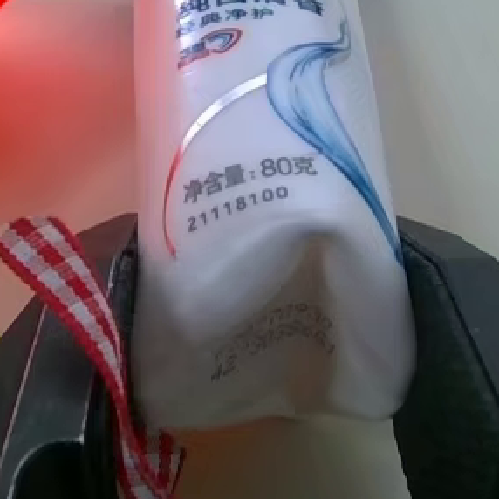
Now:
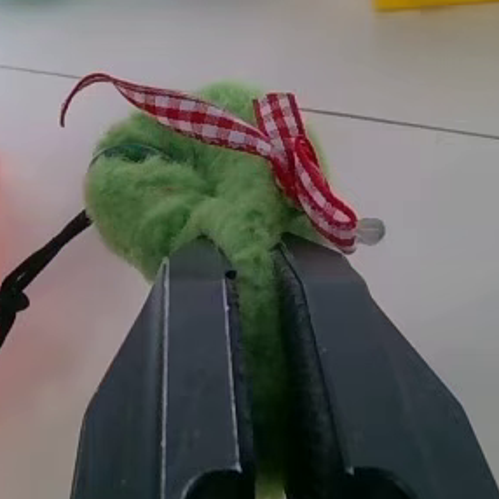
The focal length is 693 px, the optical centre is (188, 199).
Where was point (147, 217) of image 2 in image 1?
moved
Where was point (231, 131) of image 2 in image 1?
moved
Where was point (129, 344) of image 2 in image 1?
on the gripper
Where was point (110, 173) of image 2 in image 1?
moved
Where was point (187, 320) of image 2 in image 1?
on the gripper
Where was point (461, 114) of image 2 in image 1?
out of view
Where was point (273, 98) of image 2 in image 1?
moved
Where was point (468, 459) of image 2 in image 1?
on the gripper
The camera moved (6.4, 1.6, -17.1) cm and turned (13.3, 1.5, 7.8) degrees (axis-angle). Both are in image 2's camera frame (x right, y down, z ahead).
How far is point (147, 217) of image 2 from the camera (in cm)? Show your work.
Match in image 1: it moved, so can't triangulate
Depth ≈ 10.8 cm
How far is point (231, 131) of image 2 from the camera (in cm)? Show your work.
Match in image 1: it moved, so can't triangulate
Depth ≈ 10.9 cm
